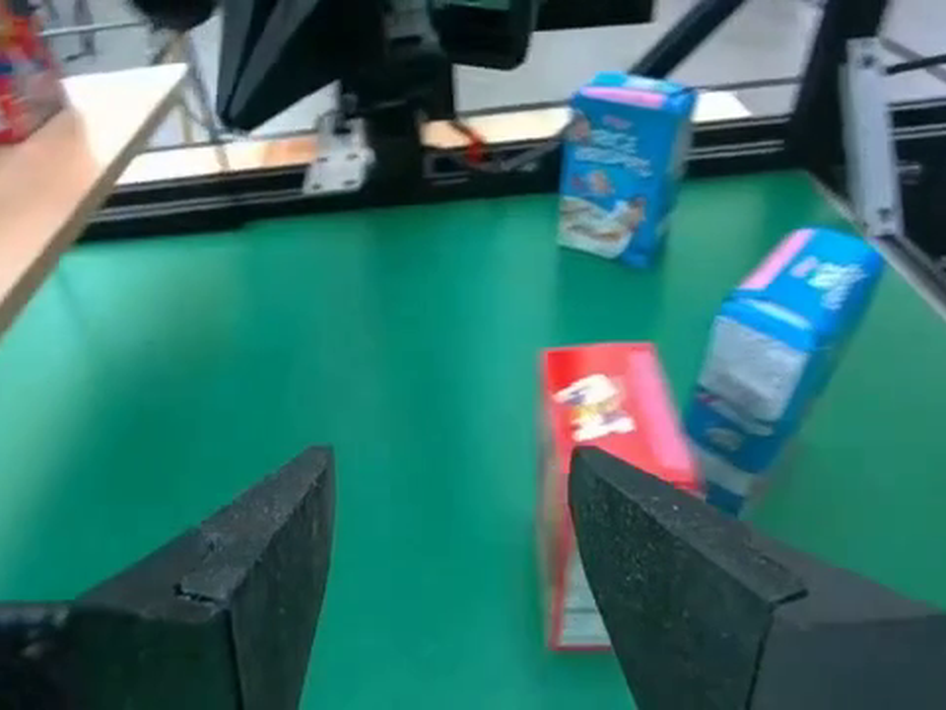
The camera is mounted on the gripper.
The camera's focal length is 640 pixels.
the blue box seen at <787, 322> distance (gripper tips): 196 mm
